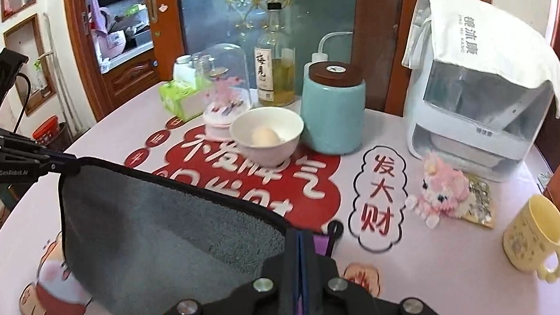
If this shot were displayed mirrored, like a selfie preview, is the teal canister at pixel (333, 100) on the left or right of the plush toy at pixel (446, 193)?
right
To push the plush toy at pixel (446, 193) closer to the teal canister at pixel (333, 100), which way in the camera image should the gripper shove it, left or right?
left
